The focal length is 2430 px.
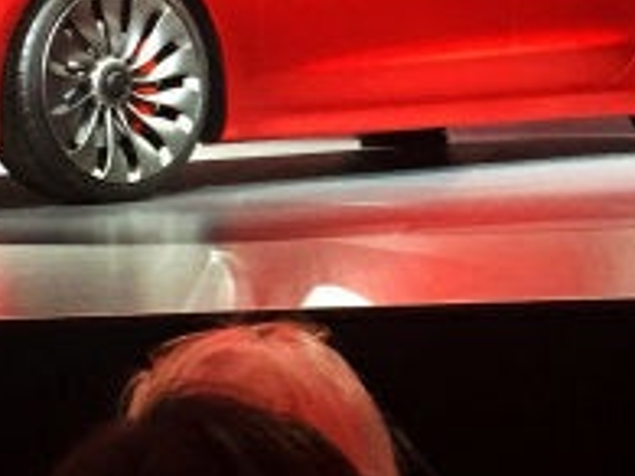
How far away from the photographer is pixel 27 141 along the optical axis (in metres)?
5.08

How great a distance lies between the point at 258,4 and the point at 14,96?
2.30 feet

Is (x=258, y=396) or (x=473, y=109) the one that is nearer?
(x=258, y=396)

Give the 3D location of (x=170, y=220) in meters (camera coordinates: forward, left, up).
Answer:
(4.79, 0.29, 0.04)

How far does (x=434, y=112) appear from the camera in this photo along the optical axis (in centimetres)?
589

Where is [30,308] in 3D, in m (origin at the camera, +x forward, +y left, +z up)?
(3.19, 0.37, -0.09)

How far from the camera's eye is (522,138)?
7457mm

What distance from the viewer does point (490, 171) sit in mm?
6064

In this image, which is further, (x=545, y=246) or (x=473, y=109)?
(x=473, y=109)

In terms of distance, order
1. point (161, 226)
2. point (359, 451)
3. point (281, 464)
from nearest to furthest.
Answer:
1. point (281, 464)
2. point (359, 451)
3. point (161, 226)

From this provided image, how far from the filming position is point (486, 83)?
19.7 feet

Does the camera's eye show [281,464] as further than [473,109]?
No

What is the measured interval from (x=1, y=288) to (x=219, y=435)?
7.81ft

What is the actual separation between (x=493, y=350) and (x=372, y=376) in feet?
0.51

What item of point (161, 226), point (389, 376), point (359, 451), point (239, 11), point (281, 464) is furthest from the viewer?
point (239, 11)

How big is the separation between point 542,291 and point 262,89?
238 centimetres

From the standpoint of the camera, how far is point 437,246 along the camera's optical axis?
13.1ft

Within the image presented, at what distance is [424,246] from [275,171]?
215 cm

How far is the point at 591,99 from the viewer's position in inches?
249

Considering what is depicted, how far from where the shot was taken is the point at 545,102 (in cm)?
619

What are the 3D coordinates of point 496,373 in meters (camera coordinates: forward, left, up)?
(3.10, -0.23, -0.17)

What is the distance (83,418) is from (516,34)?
322cm

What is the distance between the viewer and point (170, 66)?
17.4 ft
